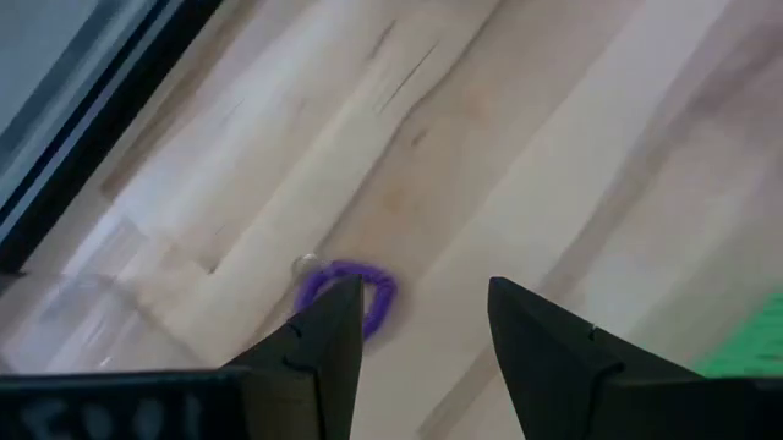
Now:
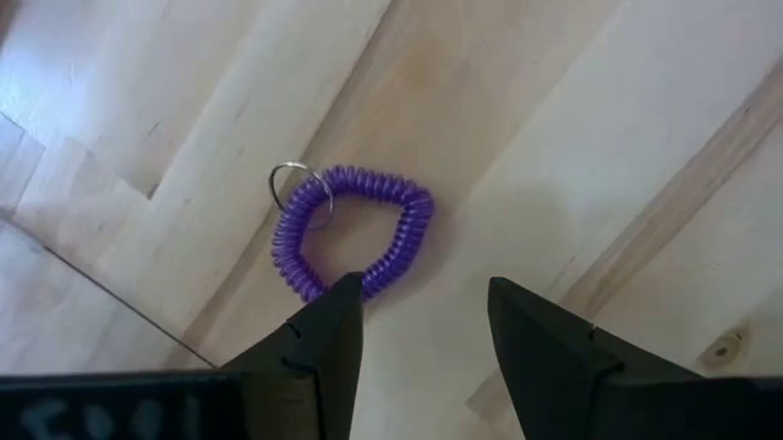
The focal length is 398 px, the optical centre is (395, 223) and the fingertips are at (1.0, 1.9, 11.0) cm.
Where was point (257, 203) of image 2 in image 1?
[281, 281]
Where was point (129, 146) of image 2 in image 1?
[202, 239]
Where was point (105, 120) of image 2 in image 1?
[190, 222]
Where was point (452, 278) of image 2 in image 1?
[410, 335]
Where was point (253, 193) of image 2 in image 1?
[280, 274]
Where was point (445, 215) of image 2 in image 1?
[405, 293]
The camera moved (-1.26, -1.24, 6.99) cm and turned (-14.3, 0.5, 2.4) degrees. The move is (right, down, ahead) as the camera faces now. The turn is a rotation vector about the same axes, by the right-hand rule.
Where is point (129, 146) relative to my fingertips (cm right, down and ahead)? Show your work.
In image 1: (202, 239)
Lens distortion: small
Without the rotation = (202, 239) rotated by (14.3, -0.5, -2.4) degrees = (193, 147)
Shift in x = 193 - 129 = 64 px
Pixels from centre = 193 - 395 = -202 px
Depth = (focal length * move right - pixels from centre * move ahead) / shift = (398 * (-1.26) - (-202) * 6.99) / 64 = (-501.48 - (-1411.98)) / 64 = 910.5 / 64 = 14.2 cm
Right of the camera = (x - centre x) * depth / focal length = (129 - 395) * 14.2 / 398 = -9.5 cm
Down from the camera = (y - centre y) * depth / focal length = (146 - 223) * 14.2 / 398 = -2.7 cm
From the fingertips = (right, down, depth) - fingertips = (-9.5, -2.7, 14.2) - (1.0, 1.9, 11.0) = (-10.5, -4.6, 3.2) cm
Would closing now pinch that exact spot? no
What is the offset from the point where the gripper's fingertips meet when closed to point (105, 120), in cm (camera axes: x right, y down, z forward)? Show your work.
In image 1: (190, 222)
Lens distortion: small
Without the rotation = (190, 222) rotated by (14.3, -0.5, -2.4) degrees = (177, 129)
Shift in x = 177 - 105 = 72 px
Pixels from centre = 177 - 395 = -218 px
Depth = (focal length * move right - pixels from centre * move ahead) / shift = (398 * (-1.26) - (-218) * 6.99) / 72 = (-501.48 - (-1523.82)) / 72 = 1022.34 / 72 = 14.2 cm
Right of the camera: about -10.5 cm
Down from the camera: about -3.8 cm
From the fingertips = (right, down, depth) - fingertips = (-10.5, -3.8, 14.2) - (1.0, 1.9, 11.0) = (-11.5, -5.7, 3.2) cm
Would closing now pinch that exact spot? no
